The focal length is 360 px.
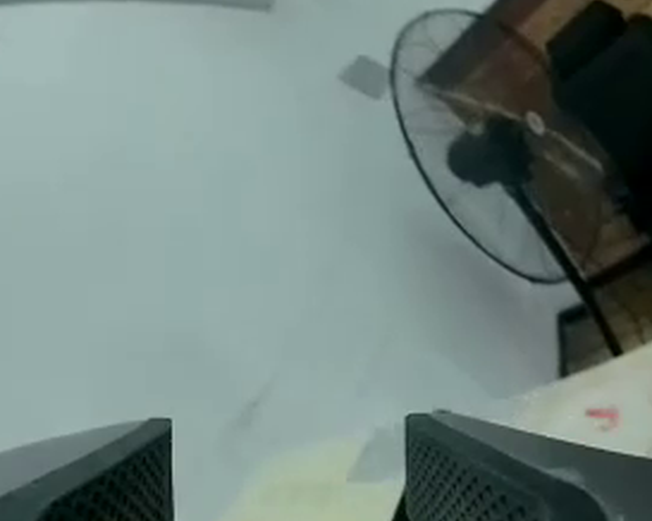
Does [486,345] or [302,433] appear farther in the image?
[486,345]

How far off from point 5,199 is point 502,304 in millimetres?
1441

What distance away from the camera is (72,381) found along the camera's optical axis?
1.260 ft

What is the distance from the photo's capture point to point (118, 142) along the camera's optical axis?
60.1 centimetres

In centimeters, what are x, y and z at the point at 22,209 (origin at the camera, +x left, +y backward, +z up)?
(45.1, -43.0, 7.3)

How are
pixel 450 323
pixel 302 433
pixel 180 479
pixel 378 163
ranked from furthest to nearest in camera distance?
pixel 378 163 > pixel 450 323 > pixel 302 433 > pixel 180 479

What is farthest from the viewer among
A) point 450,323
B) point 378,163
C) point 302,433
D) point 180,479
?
point 378,163

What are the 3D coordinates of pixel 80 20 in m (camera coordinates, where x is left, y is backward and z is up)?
(0.612, -0.679, 0.608)

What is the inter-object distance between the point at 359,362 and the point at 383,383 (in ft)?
0.231

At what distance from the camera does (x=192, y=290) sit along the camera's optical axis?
56.1 centimetres

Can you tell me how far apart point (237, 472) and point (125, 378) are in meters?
0.204

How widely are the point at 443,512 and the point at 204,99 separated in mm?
940

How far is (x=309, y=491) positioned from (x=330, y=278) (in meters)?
0.543

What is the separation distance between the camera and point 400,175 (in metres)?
1.283

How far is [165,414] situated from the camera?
1.453 ft

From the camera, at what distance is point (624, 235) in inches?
63.12

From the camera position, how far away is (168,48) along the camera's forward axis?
33.01 inches

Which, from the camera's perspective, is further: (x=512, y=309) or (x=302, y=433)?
(x=512, y=309)

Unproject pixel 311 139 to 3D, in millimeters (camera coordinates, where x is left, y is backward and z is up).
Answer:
(39, -1038, 360)

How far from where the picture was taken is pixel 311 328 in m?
0.679

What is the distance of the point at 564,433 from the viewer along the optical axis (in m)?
0.420

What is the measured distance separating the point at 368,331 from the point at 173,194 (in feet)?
1.600

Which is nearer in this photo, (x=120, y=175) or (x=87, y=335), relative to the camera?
(x=87, y=335)
